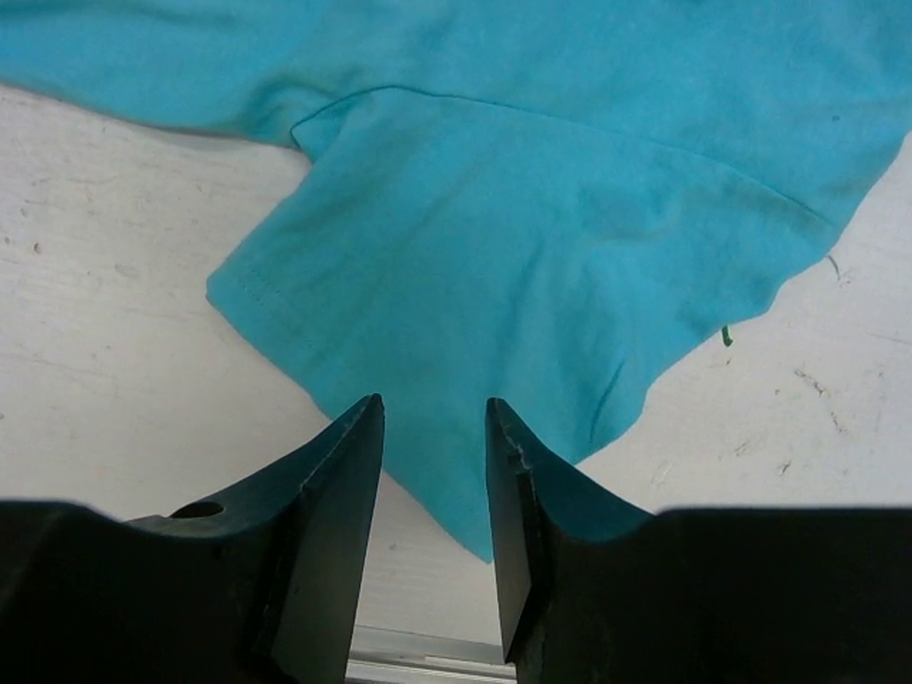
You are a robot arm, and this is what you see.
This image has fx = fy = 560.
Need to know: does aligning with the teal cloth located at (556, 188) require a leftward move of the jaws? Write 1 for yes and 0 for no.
0
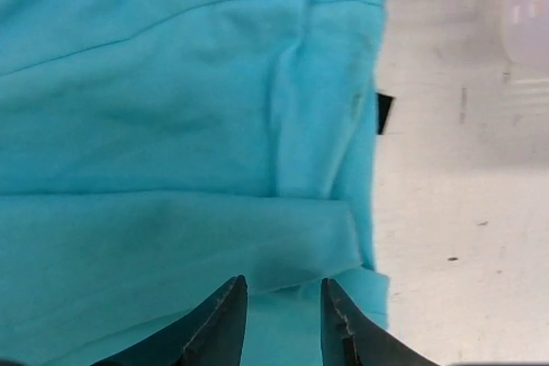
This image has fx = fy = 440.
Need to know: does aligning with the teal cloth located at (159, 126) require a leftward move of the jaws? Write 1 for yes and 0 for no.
1
